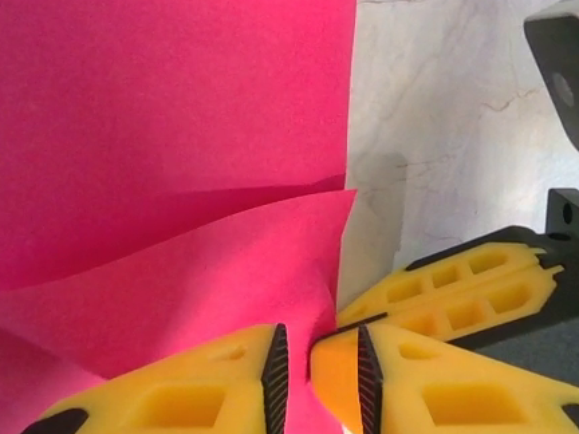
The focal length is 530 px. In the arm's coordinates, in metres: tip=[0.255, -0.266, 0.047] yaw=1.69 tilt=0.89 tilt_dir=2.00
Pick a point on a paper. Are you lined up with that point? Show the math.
Paper: pixel (127, 3)
Where the gripper would land if lowered vertically: (215, 300)
Offset right in the picture ~ -0.015 m
Offset up in the picture ~ 0.060 m
Picture right, in the arm's axes = (cos(yaw), sin(yaw)) = (cos(1.69), sin(1.69)) = (-0.119, 0.993)
Picture up, in the arm's axes = (-sin(yaw), cos(yaw)) = (-0.993, -0.119)
Move = offset right * picture right + offset up * picture up = -0.015 * (-0.119, 0.993) + 0.060 * (-0.993, -0.119) = (-0.058, -0.022) m
Goal = tip + move = (0.255, -0.266) + (-0.058, -0.022) = (0.197, -0.288) m
Distance to move = sqrt((-0.058)**2 + (-0.022)**2) = 0.062 m
Lined up (within 0.02 m)? 0.062 >= 0.02, so no
